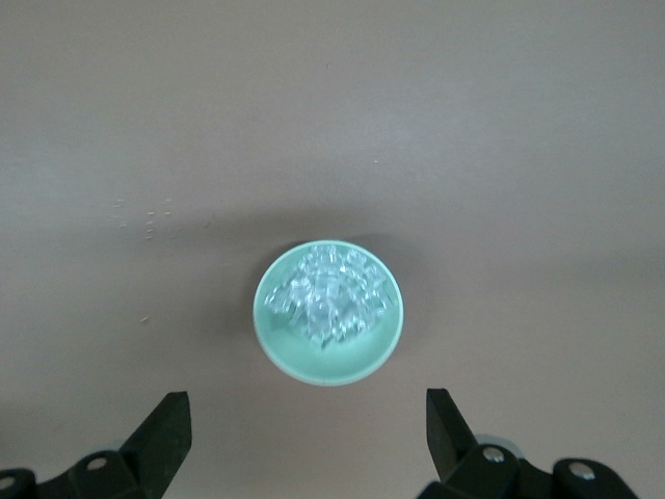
How far is it from the spot at x=521, y=18 over to the spot at x=435, y=303 in cm? Digits only.

27.5

How far would I have to move to get from the spot at x=54, y=239 to the spot at x=147, y=50 in a straight line in cm? Digits only.

21.1

How far is the spot at x=435, y=303 from where the picture was taken in cm? Digits only.

40.8

